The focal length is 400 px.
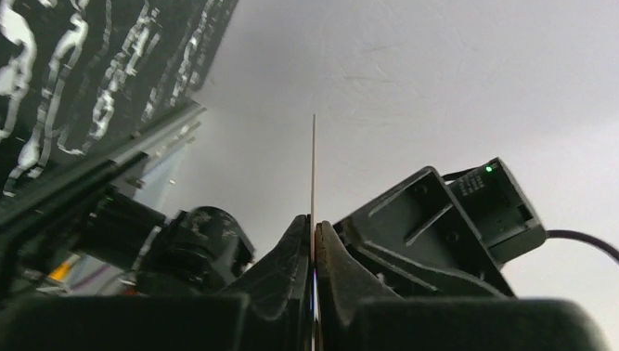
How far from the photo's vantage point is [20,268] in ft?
0.96

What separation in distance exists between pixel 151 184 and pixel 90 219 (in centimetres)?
20.2

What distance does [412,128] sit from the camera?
23.47 inches

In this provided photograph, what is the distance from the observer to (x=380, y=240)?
0.17 metres

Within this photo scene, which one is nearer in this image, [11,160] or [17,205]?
[11,160]

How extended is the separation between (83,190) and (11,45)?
0.586 feet

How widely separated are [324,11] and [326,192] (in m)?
0.27

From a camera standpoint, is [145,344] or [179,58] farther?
[179,58]

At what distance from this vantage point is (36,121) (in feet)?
0.76

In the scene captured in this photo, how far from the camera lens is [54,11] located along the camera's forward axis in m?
0.20

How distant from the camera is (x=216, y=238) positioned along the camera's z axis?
36.5 centimetres

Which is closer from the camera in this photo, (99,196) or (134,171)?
(99,196)

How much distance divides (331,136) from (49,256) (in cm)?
39.8

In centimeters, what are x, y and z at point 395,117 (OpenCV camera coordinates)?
(12.8, -8.6, 59.3)

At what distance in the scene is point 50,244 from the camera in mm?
318

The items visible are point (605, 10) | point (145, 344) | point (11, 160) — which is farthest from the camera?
point (605, 10)

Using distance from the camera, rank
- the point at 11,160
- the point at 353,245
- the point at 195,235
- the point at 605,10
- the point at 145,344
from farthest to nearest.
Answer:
the point at 605,10 → the point at 195,235 → the point at 11,160 → the point at 353,245 → the point at 145,344

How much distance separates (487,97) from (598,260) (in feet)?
1.08

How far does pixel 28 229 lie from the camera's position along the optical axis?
0.921 feet

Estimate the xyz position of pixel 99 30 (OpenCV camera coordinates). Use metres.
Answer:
(-0.127, -0.088, 0.246)

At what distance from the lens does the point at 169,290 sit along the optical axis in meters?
0.33

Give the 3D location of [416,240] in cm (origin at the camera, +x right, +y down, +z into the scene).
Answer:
(5.1, 3.1, 18.9)

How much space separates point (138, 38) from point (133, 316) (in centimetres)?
31.6
